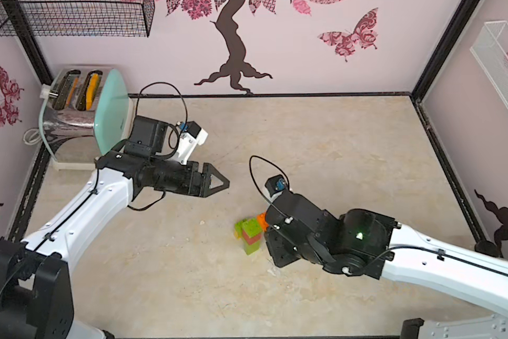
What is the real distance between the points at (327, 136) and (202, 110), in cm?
39.1
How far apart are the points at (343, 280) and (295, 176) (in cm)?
29.2
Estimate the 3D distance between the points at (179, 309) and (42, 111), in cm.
57.6
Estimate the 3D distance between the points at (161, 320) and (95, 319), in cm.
14.1
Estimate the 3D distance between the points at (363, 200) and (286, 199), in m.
0.526
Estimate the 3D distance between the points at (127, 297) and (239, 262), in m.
0.264
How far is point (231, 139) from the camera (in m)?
1.130
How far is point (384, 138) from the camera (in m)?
1.129
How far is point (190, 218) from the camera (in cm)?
96.0
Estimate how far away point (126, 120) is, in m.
1.127
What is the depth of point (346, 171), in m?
1.054
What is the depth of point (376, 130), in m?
1.148
